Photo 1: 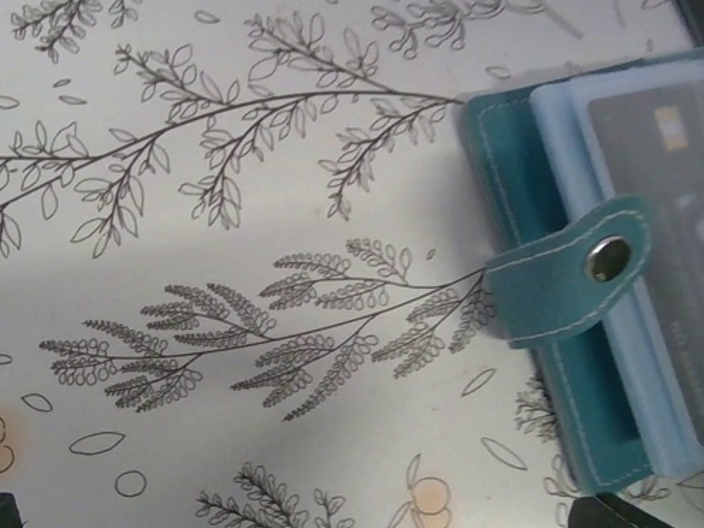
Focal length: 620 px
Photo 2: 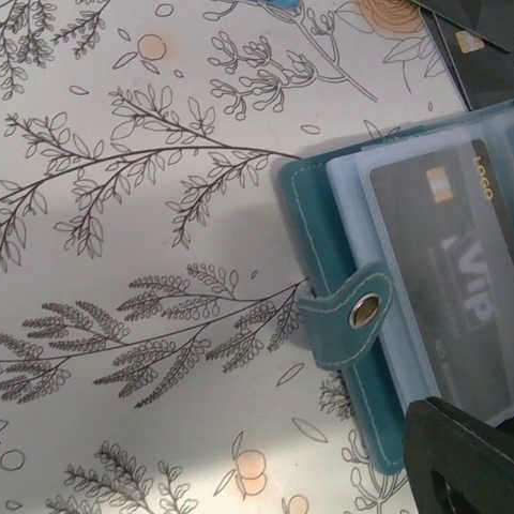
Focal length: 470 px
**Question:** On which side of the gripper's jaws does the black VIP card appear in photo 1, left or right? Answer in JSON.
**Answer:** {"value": "right"}

